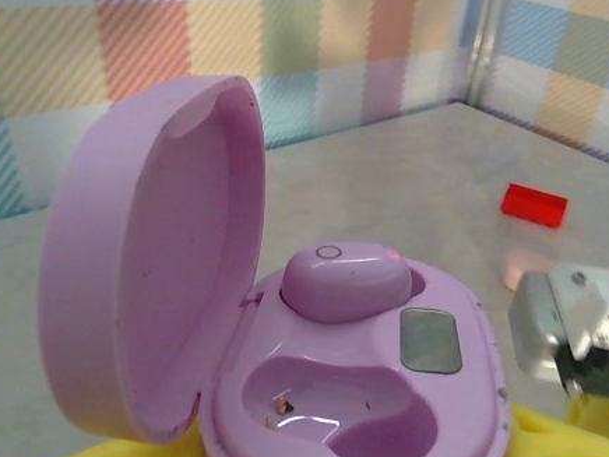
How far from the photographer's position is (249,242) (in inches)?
4.05

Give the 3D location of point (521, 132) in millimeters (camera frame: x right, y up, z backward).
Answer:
(318, 141, -777)

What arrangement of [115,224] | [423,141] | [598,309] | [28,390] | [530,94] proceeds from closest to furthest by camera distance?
[115,224] < [598,309] < [28,390] < [423,141] < [530,94]

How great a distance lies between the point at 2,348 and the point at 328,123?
48.6 centimetres

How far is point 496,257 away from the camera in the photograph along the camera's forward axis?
0.494m

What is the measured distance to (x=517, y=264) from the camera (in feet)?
1.578

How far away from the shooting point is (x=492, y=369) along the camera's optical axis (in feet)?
0.239

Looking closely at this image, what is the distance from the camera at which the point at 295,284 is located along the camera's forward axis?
0.276ft

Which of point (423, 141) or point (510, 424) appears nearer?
point (510, 424)

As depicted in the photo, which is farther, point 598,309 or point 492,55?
point 492,55

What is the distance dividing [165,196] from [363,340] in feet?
0.113

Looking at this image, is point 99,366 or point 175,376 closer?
point 99,366

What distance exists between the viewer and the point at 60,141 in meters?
0.521

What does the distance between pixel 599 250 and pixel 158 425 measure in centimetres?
54.8

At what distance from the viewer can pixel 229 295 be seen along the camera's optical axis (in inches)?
3.79

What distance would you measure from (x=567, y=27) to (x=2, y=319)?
2.597 feet

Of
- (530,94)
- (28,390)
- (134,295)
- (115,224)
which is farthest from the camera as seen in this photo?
(530,94)

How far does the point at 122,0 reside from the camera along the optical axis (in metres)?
0.500

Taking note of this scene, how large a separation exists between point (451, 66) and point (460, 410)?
88.1 cm

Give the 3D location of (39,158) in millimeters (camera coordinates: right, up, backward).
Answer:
(-238, 63, -516)

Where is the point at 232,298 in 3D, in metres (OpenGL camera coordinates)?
(-0.012, -0.012, -0.095)

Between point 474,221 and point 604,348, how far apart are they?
379mm

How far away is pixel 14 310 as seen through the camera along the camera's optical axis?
15.70 inches
